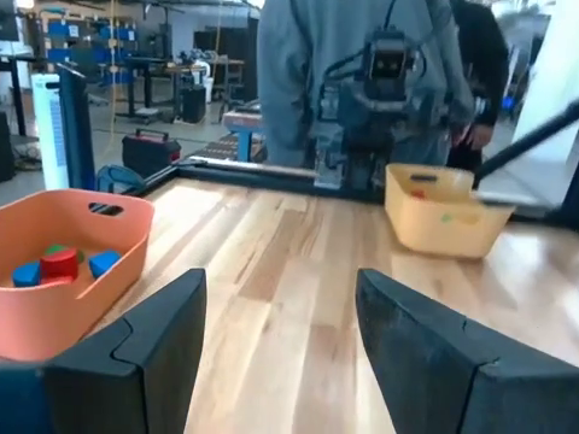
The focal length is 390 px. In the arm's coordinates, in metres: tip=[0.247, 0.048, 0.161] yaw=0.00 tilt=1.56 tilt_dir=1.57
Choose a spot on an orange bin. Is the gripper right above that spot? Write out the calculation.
Orange bin: at (7, 321)
Going straight down, the gripper lands: below the image
Offset right in the image ≈ -0.181 m
Offset up in the image ≈ 0.143 m
Image right, in the arm's axes = (cos(yaw), sin(yaw)) = (cos(0.00), sin(0.00)) = (1.000, 0.000)
Image up, in the arm's axes = (-sin(yaw), cos(yaw)) = (0.000, 1.000)
Move = offset right · image right + offset up · image up = -0.181 · (1.000, 0.000) + 0.143 · (0.000, 1.000) = (-0.181, 0.143) m
New position = tip + move = (0.247, 0.048) + (-0.181, 0.143) = (0.066, 0.191) m
Distance to move = √((-0.181)² + 0.143²) = 0.231 m
Lined up (within 0.02 m)? 0.231 ≥ 0.02, so no
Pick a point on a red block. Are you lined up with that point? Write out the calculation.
Red block: at (58, 263)
Going straight down, the gripper lands: below the image
Offset right in the image ≈ -0.200 m
Offset up in the image ≈ 0.262 m
Image right, in the arm's axes = (cos(yaw), sin(yaw)) = (cos(0.00), sin(0.00)) = (1.000, 0.000)
Image up, in the arm's axes = (-sin(yaw), cos(yaw)) = (0.000, 1.000)
Move = offset right · image right + offset up · image up = -0.200 · (1.000, 0.000) + 0.262 · (0.000, 1.000) = (-0.200, 0.262) m
New position = tip + move = (0.247, 0.048) + (-0.200, 0.262) = (0.047, 0.310) m
Distance to move = √((-0.200)² + 0.262²) = 0.330 m
Lined up (within 0.02 m)? 0.330 ≥ 0.02, so no
